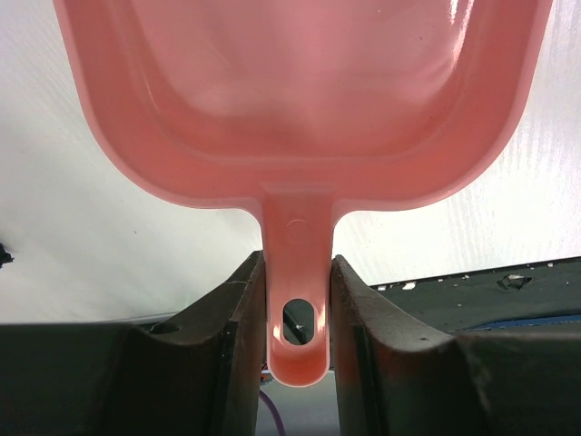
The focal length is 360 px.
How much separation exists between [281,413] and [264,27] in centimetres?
46.8

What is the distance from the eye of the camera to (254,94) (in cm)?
14.0

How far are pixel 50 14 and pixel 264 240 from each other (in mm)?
123

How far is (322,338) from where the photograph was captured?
0.137m

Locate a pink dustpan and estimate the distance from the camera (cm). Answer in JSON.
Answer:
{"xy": [300, 91], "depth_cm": 13.9}

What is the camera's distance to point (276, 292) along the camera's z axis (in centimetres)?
13.2

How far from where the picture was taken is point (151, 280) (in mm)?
270

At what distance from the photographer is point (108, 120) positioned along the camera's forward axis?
0.399ft

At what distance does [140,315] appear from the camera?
1.022ft

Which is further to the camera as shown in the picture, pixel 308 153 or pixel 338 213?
pixel 308 153

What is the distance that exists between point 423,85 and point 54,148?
0.605ft

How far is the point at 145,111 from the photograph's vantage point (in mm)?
136

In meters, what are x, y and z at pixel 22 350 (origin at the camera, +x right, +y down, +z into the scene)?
(-0.026, 0.013, 0.034)

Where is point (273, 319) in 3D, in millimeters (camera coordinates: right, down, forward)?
(-8, 39, 137)

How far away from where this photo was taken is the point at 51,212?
0.223m

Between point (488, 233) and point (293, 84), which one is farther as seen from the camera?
point (488, 233)

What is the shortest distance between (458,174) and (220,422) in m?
0.101

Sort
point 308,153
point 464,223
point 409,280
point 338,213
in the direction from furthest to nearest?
point 409,280 → point 464,223 → point 308,153 → point 338,213
